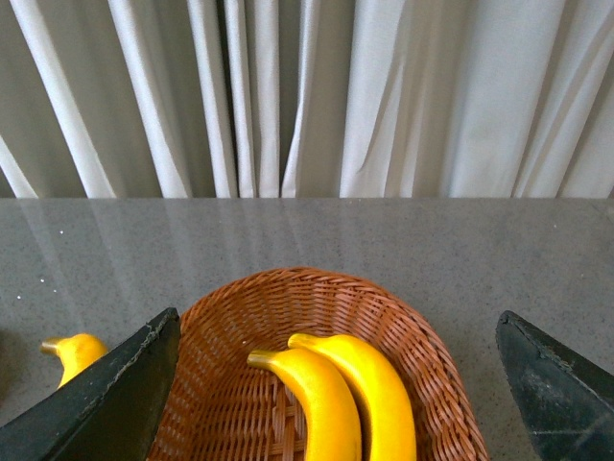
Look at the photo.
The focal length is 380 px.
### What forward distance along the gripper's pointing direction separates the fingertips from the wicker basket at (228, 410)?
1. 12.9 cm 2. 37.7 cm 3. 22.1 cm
1

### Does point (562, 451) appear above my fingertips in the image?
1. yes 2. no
2

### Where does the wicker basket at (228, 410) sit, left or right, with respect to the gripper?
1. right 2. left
2

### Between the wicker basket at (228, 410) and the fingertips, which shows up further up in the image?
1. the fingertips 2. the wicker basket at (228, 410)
1

